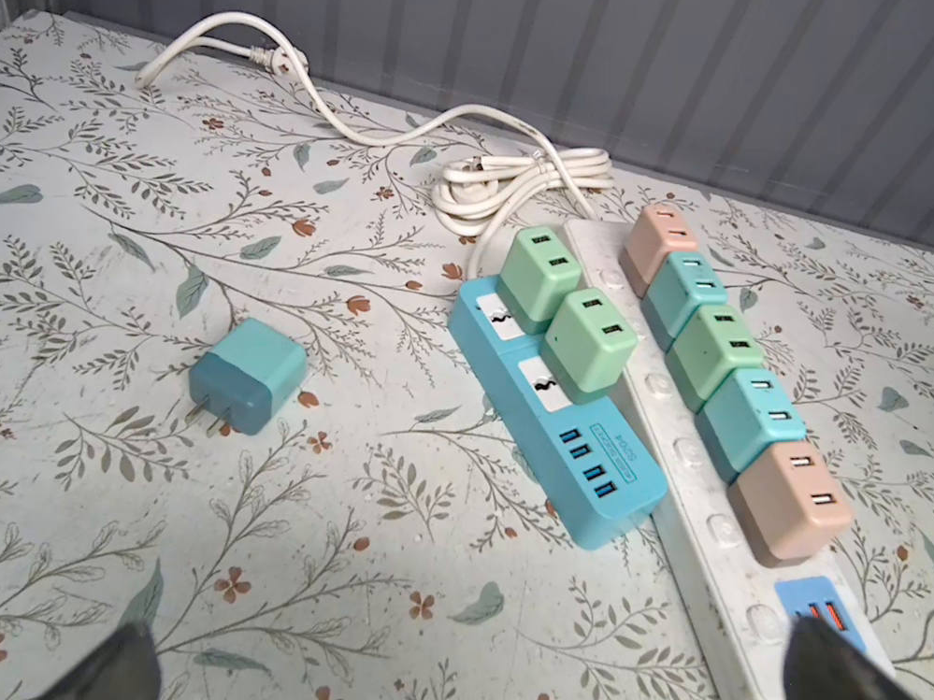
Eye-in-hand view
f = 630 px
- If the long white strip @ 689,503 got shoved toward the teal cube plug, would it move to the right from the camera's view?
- no
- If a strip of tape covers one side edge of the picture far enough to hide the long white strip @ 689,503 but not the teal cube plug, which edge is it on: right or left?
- right
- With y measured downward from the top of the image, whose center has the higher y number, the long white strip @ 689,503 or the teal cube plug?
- the long white strip
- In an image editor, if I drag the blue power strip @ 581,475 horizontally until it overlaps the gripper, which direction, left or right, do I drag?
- left
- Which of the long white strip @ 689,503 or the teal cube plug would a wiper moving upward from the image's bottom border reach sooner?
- the long white strip
